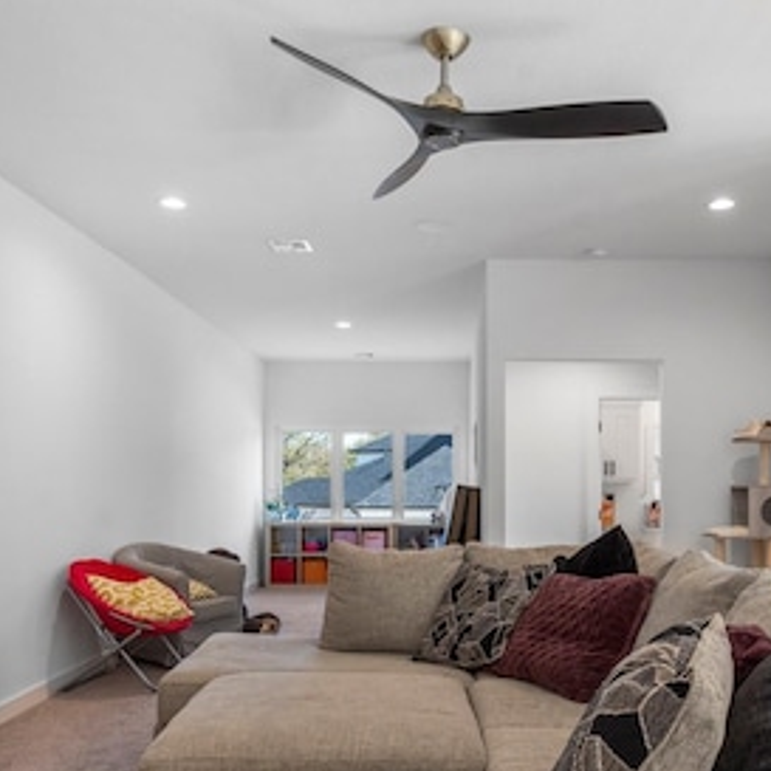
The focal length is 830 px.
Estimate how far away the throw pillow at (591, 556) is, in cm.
298.2
